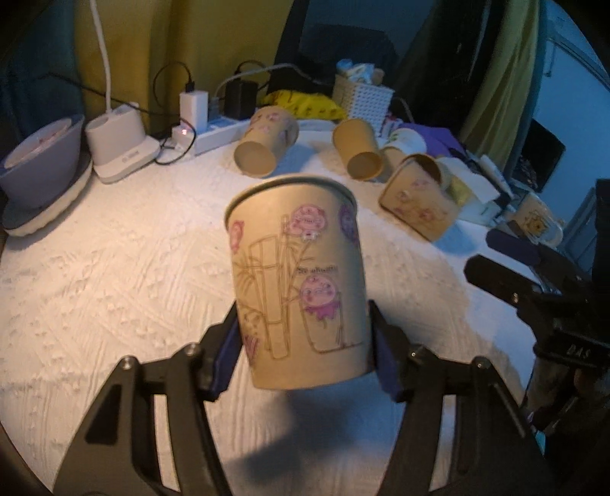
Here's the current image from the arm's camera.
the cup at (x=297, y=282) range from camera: 8 centimeters
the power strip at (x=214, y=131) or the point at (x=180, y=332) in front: the point at (x=180, y=332)
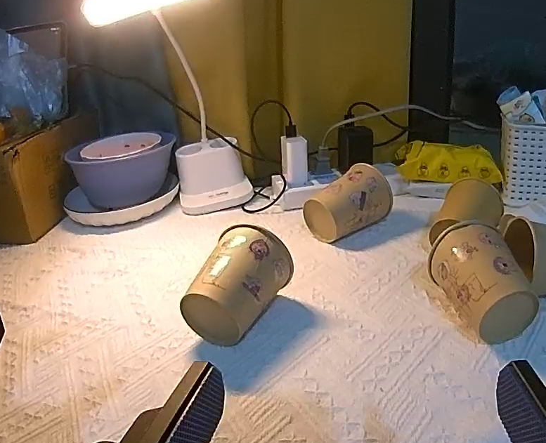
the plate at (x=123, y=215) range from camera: 54 centimeters
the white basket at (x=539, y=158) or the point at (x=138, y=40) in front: the white basket at (x=539, y=158)
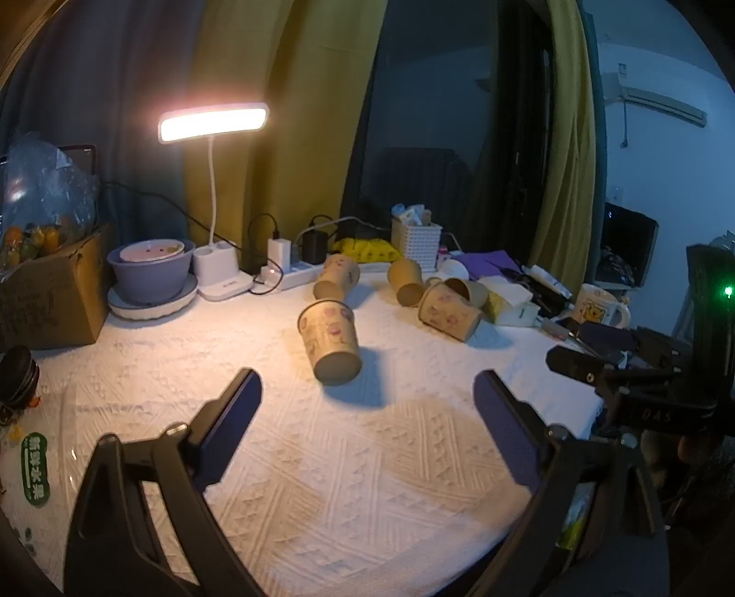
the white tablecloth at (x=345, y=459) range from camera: 21 centimeters
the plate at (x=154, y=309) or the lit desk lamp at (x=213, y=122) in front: the lit desk lamp
